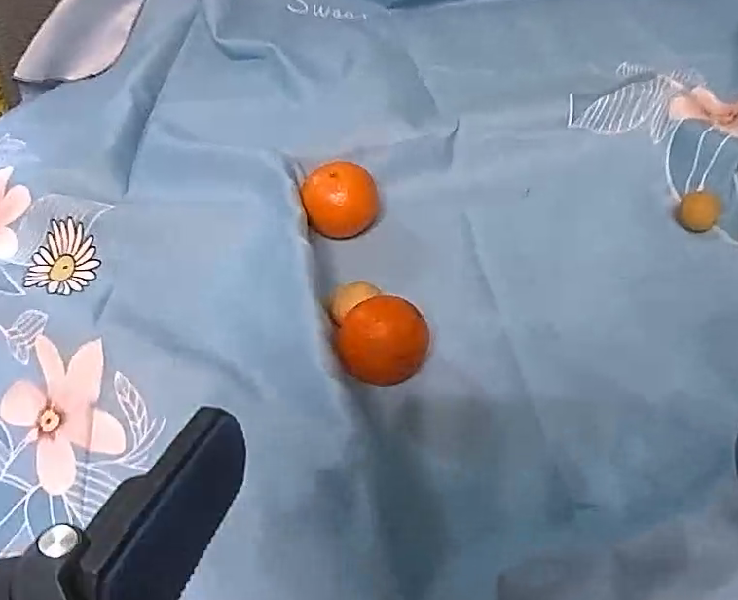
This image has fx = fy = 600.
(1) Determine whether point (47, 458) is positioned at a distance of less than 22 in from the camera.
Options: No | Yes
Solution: Yes
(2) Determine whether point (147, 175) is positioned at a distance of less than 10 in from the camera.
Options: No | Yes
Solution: No
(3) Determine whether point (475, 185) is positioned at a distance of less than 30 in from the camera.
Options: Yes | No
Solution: Yes
